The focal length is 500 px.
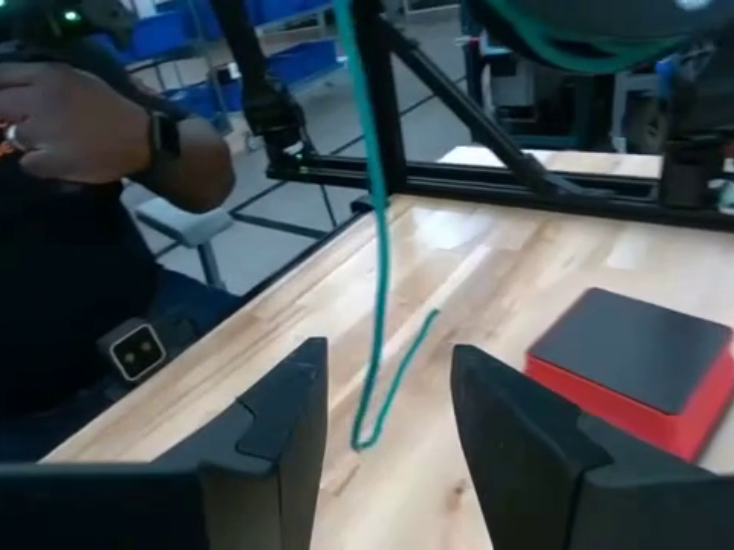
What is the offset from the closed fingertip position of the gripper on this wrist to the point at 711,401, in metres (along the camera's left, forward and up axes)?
(-0.204, 0.199, -0.058)

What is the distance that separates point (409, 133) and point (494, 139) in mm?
2716

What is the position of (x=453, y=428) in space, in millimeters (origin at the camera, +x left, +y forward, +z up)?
(-62, 362, -112)

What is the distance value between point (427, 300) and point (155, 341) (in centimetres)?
27.0

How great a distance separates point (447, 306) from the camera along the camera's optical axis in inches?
19.15

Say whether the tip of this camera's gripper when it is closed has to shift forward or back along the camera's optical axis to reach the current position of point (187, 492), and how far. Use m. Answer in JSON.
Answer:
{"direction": "back", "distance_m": 0.075}

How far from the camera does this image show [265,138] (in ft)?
2.743

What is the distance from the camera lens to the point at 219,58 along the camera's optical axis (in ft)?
10.698

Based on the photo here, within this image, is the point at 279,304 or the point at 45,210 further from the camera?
the point at 45,210

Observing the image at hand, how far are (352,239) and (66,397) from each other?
0.451 m

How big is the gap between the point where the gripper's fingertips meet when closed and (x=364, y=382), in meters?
0.313

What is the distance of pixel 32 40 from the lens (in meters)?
0.396

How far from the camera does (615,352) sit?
32.4 centimetres

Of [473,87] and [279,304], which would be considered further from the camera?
[473,87]

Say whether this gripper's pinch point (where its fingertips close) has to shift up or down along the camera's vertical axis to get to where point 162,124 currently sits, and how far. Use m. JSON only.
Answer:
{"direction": "up", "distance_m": 0.175}

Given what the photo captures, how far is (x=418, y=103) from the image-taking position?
3672 mm

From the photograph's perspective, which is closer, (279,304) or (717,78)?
(717,78)

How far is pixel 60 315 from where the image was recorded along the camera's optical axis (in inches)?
24.59

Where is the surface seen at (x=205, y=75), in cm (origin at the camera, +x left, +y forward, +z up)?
(111.3, 336.0, 137.3)

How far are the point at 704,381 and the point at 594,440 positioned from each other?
287 mm

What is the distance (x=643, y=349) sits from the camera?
1.053 ft

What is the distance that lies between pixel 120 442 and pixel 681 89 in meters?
0.570

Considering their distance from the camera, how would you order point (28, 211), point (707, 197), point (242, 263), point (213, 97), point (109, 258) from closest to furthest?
point (707, 197)
point (28, 211)
point (109, 258)
point (242, 263)
point (213, 97)

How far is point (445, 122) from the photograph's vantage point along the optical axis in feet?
10.635

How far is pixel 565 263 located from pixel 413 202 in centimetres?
24.8

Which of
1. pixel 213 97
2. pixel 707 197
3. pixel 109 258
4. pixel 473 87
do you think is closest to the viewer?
pixel 707 197

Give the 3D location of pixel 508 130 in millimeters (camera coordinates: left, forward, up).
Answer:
(-735, 2620, 754)
